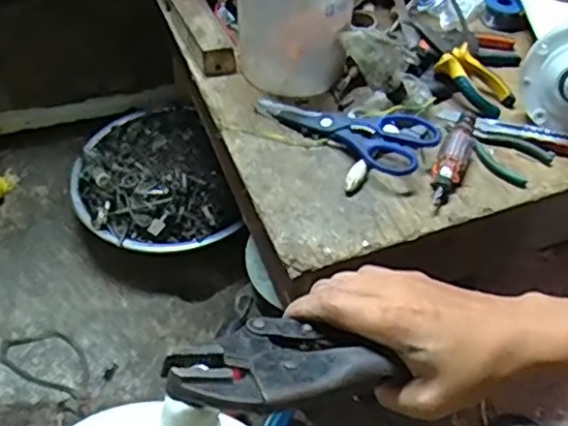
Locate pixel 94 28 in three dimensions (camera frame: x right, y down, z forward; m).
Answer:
(-0.302, -0.297, 1.072)

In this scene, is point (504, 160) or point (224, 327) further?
point (224, 327)

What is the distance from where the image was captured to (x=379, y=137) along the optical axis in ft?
2.238

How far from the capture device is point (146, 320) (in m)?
0.944

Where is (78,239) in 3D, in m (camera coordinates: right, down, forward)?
(-0.312, 0.039, 1.037)

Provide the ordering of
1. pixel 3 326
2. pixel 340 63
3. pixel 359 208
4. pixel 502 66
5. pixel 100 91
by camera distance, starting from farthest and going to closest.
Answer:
pixel 100 91, pixel 3 326, pixel 502 66, pixel 340 63, pixel 359 208

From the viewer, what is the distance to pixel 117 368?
0.899 m

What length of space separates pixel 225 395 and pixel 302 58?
1.611 ft

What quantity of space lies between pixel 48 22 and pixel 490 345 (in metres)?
0.902

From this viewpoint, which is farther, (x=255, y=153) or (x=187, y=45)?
(x=187, y=45)

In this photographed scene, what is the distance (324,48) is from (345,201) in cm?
18.7

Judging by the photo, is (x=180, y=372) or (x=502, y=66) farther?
(x=502, y=66)

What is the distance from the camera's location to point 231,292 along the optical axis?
0.983 meters

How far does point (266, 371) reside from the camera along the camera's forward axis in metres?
0.340

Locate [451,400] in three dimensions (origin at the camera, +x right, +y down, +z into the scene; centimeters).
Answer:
(9.4, 10.5, 36.9)

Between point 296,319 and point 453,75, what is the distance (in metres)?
0.460

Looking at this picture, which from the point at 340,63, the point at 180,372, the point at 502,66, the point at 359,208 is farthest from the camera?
the point at 502,66

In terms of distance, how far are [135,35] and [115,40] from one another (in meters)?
0.032

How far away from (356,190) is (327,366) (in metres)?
0.325

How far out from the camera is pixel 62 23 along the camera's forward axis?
105.0 centimetres

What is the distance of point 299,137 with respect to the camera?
2.344 feet

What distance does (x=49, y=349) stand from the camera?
2.980ft

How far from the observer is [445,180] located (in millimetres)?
651
